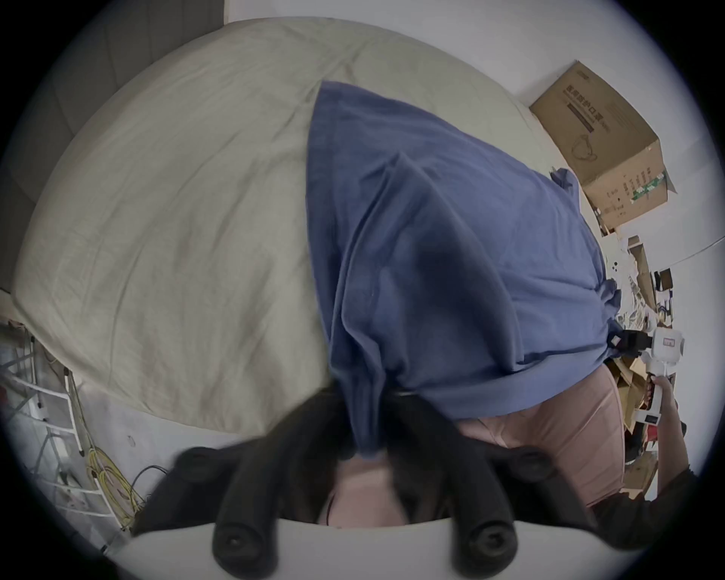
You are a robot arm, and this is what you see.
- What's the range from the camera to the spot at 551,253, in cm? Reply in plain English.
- Measured from the camera, the spot at 551,253 is 19.1 cm away.
